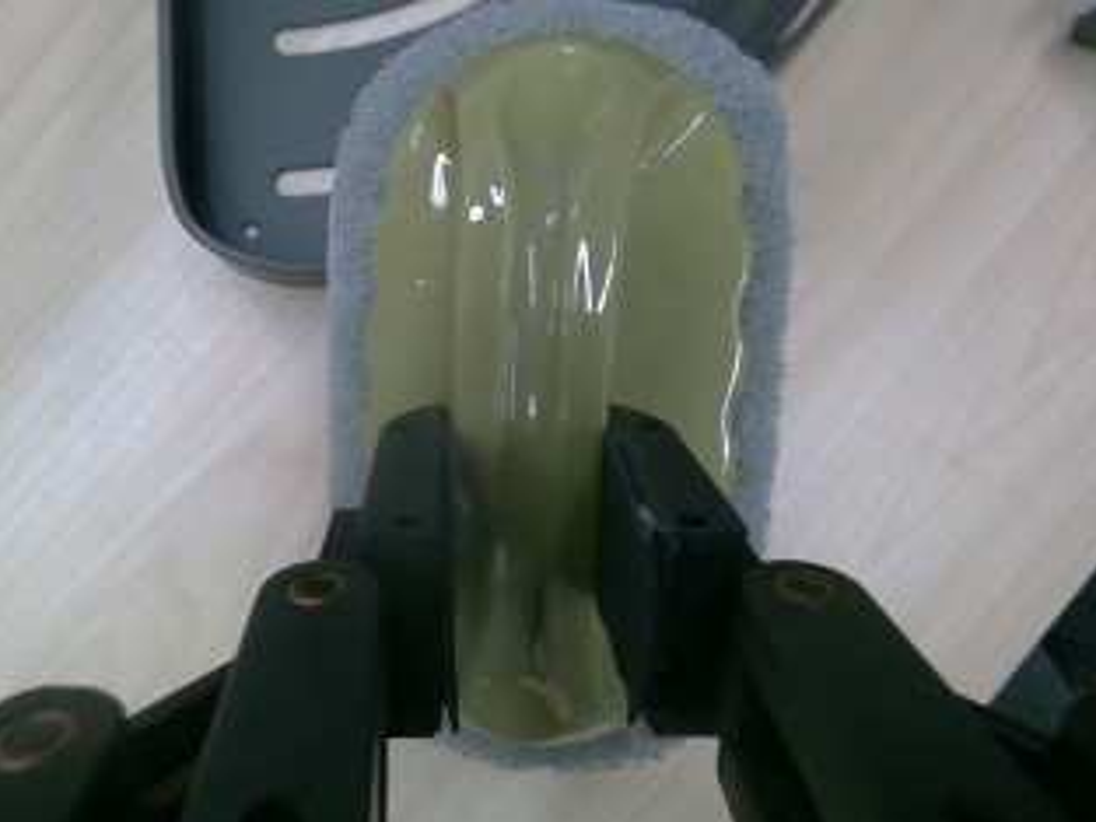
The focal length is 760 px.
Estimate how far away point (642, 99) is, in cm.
9.8
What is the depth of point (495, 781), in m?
0.251
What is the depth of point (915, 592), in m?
0.265
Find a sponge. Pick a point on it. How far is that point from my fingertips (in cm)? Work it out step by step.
Where the fingertips would meet: pixel (513, 470), depth ≈ 11.4 cm
Sponge: pixel (646, 40), depth ≈ 10.5 cm
Ahead = object depth - fingertip depth = 10.5 - 11.4 = -0.9 cm
Right of the fingertips ≈ 1.8 cm
Down from the fingertips ≈ -6.0 cm
Total distance = sqrt(ahead^2 + right^2 + down^2) = sqrt((-0.9)^2 + 1.8^2 + (-6.0)^2) = 6.3 cm
